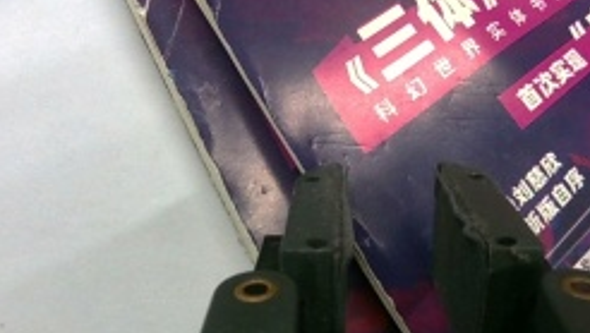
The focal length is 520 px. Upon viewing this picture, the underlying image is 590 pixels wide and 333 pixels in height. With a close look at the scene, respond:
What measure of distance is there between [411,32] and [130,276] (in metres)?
0.090

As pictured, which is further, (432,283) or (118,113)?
(118,113)

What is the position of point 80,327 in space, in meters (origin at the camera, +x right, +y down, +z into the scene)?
(-0.045, 0.034, 0.114)

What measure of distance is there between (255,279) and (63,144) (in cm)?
8.0

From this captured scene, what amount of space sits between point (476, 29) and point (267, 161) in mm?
69

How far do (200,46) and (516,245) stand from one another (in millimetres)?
87

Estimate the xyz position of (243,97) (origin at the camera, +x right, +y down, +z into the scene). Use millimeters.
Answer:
(-12, -16, 123)

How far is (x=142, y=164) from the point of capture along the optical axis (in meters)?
0.129

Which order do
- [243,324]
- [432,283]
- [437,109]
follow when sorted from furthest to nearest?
1. [437,109]
2. [432,283]
3. [243,324]

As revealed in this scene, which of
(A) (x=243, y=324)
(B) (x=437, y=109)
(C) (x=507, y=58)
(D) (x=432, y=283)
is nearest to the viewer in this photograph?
(A) (x=243, y=324)

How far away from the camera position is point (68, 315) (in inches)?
4.50

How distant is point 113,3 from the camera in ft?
0.477

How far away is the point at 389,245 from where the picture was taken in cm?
10.0

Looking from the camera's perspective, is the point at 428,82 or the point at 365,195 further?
the point at 428,82

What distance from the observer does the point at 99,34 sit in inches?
5.57

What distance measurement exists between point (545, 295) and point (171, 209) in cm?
8.7

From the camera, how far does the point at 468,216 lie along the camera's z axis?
0.078 meters

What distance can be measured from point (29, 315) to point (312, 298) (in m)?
0.073

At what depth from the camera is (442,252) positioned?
0.090m

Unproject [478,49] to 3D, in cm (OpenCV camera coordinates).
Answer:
(5.0, -3.2, 13.7)

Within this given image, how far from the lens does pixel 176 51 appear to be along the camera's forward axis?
0.128m

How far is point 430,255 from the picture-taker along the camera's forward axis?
0.098 metres

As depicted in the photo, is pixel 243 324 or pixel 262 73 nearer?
pixel 243 324
